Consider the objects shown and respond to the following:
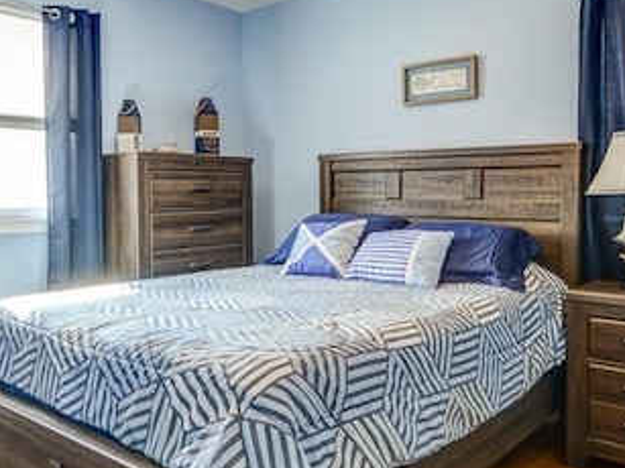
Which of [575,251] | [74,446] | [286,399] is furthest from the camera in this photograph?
[575,251]

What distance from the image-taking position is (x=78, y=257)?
12.1 feet

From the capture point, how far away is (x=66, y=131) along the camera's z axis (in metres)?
3.61

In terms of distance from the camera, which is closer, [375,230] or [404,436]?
[404,436]

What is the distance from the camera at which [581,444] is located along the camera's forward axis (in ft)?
8.86

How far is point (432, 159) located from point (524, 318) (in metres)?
1.27

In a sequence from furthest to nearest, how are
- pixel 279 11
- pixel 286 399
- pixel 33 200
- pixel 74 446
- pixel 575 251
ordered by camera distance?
pixel 279 11 > pixel 33 200 > pixel 575 251 > pixel 74 446 > pixel 286 399

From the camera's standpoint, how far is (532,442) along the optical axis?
120 inches

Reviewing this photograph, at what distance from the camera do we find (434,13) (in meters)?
3.63

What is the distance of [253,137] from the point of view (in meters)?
4.70

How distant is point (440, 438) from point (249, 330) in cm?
69

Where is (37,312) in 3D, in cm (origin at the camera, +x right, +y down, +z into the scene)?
(-96, 27, 225)

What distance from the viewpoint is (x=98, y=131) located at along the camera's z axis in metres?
3.77

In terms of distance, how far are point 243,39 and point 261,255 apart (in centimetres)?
164

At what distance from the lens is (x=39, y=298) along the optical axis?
8.28ft

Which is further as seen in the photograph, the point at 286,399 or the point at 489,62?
the point at 489,62

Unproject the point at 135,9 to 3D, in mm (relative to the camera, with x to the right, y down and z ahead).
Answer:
(-1132, -1450, 4028)

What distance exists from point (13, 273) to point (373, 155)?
7.10 feet

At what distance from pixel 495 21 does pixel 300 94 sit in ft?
4.88

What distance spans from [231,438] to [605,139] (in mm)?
2354

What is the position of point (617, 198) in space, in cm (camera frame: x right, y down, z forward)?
(145, -17, 290)

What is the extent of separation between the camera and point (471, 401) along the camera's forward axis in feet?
7.12

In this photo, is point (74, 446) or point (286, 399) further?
point (74, 446)
